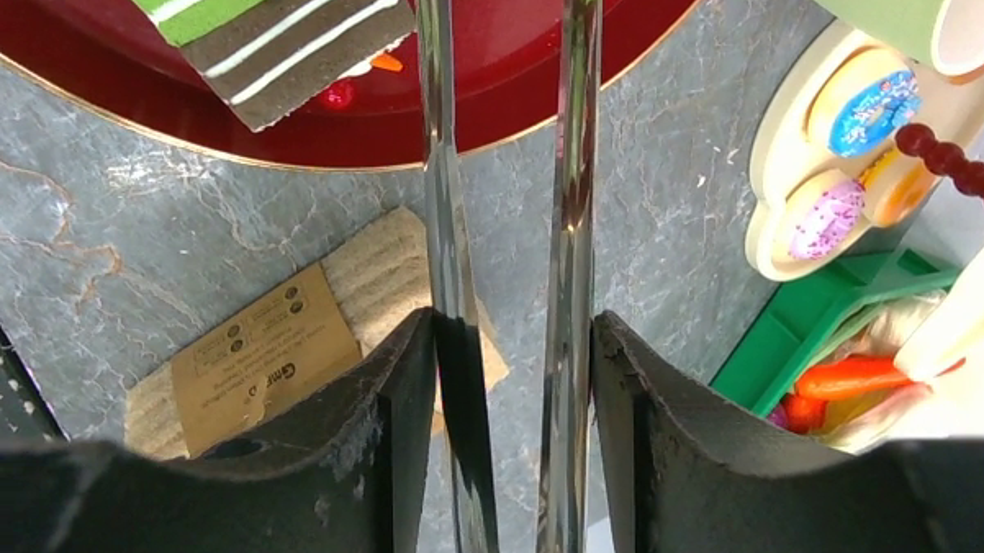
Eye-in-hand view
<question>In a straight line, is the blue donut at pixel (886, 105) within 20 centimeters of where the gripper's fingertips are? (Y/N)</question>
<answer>N</answer>
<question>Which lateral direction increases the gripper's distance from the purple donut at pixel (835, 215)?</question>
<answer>Left</answer>
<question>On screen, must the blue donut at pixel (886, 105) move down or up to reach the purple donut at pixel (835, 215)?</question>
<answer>Down</answer>
